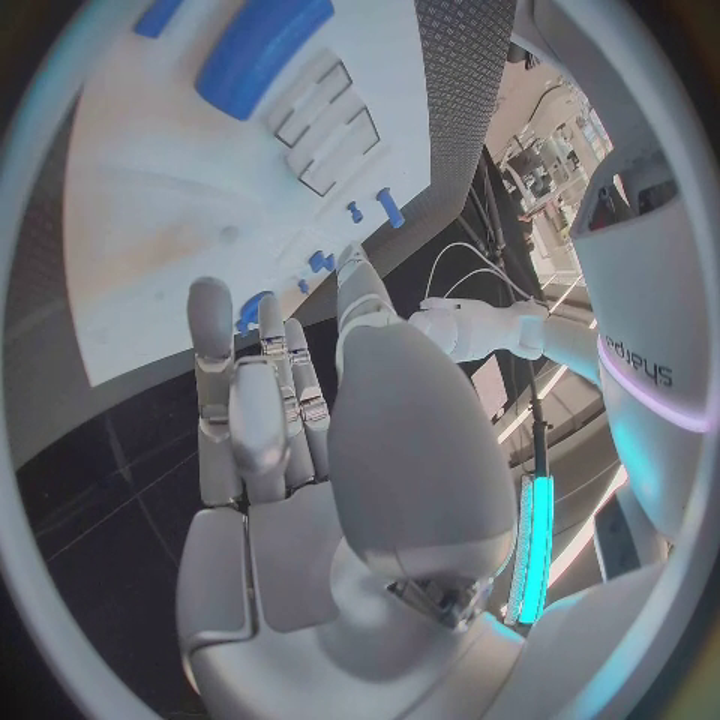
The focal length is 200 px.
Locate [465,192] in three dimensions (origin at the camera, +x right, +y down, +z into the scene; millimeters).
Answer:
(290, -345, 407)

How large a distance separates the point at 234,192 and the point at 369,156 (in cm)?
12.9

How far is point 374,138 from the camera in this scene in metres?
0.13

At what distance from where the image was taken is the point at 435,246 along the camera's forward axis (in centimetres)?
73.4

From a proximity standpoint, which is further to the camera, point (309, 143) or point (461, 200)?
point (461, 200)

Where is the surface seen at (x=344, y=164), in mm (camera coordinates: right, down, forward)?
(-7, -129, 138)

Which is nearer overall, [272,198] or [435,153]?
[272,198]

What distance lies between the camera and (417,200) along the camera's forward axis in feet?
1.05

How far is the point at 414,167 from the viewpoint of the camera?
0.22 metres

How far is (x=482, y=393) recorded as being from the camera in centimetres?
110.4

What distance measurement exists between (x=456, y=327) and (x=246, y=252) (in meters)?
0.35

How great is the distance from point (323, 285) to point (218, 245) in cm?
29.8

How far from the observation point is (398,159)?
0.624 feet

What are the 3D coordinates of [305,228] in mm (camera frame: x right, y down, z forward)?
(-55, -121, 213)

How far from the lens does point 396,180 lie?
0.23 meters

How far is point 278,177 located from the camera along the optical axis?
13.0 cm

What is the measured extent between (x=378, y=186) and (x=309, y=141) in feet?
0.45

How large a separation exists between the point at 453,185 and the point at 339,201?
302 mm

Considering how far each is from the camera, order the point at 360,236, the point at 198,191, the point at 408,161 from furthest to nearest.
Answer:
1. the point at 360,236
2. the point at 408,161
3. the point at 198,191

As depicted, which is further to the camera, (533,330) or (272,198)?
(533,330)

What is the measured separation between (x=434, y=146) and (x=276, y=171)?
8.34 inches

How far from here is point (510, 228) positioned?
1.04m

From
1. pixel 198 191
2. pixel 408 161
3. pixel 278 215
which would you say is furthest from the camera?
pixel 408 161
